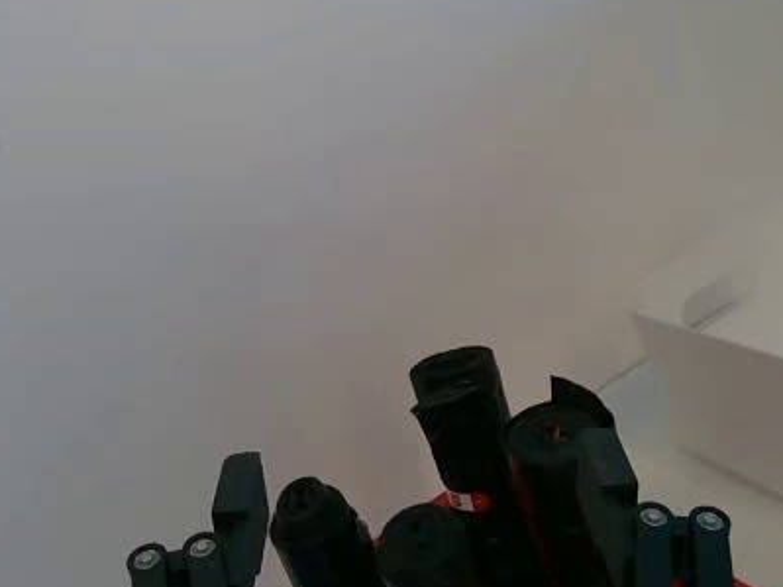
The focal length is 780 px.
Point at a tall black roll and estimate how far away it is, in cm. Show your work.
Position in the image: (322, 542)
Opposite edges: (290, 575), (370, 538)
Size in the image = √((370 − 290)² + (575 − 538)²) = 88 px
Real size ≈ 3.7 cm
Distance = focal length × real size ÷ size in the image = 780 × 3.7 ÷ 88 = 32.8 cm
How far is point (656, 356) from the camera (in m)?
0.502
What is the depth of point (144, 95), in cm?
44.8
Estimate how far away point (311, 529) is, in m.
0.327
